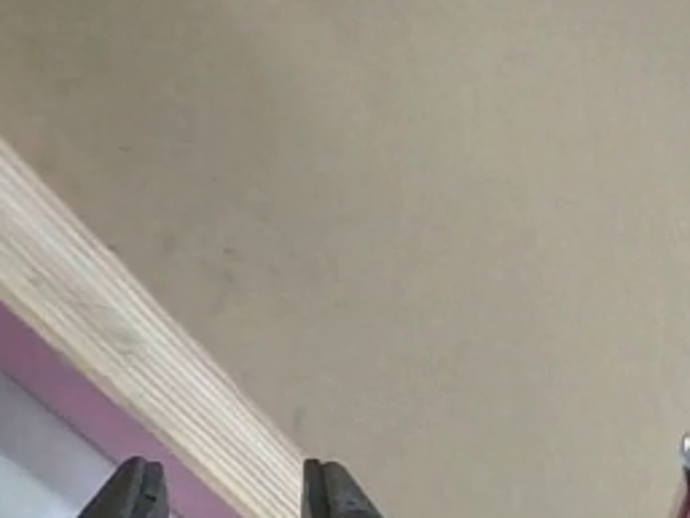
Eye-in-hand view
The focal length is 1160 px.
Operator: distance camera pixel <275, 127>
Use m. Use a full sentence.
Robot: Pixel <275, 127> is at a depth of 0.193 metres.
Operator: Along the viewing direction, how far away is pixel <33, 84>? Use m. Use a full sentence.
Robot: The estimated depth of pixel <33, 84> from the camera is 0.153 metres.
Operator: Please determine whether pixel <76, 135> is closer to the camera than pixel <283, 1>. (Y/N)
Robot: Y.
Operator: What's the distance from my viewpoint to pixel <312, 208>? Use m. Use a full sentence.
Robot: Measured from the camera, pixel <312, 208> is 0.201 metres away.
Operator: In this picture, how far from the camera is pixel <277, 385>? Use m. Use a full sentence.
Robot: The camera sees pixel <277, 385> at a depth of 0.195 metres.
